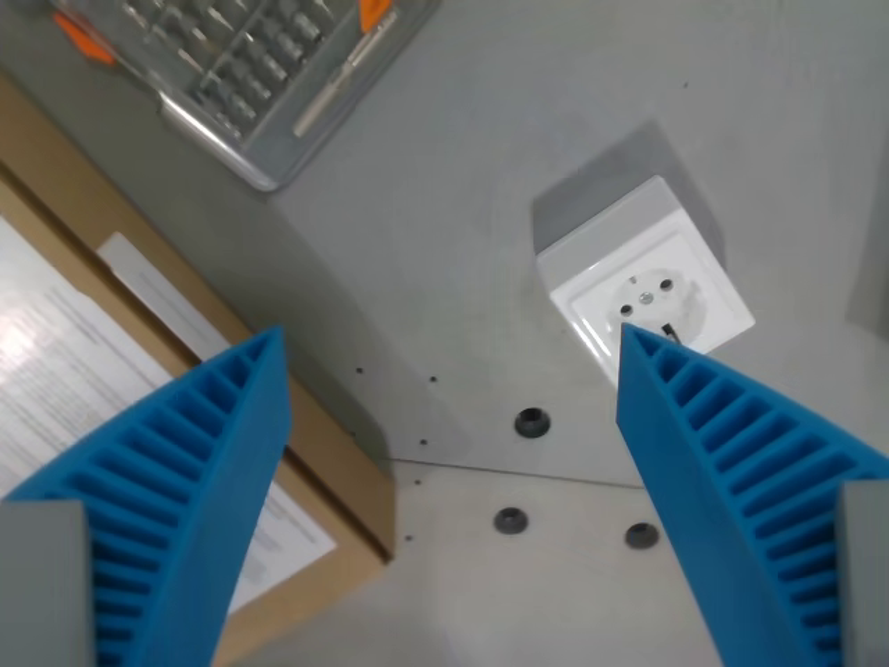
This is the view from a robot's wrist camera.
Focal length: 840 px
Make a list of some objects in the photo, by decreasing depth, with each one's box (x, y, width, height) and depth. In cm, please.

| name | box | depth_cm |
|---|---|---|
| white power socket | [538, 176, 216, 208] | 33.1 |
| brown cardboard box | [0, 75, 394, 482] | 32.8 |
| brown cardboard box | [0, 79, 392, 585] | 31.6 |

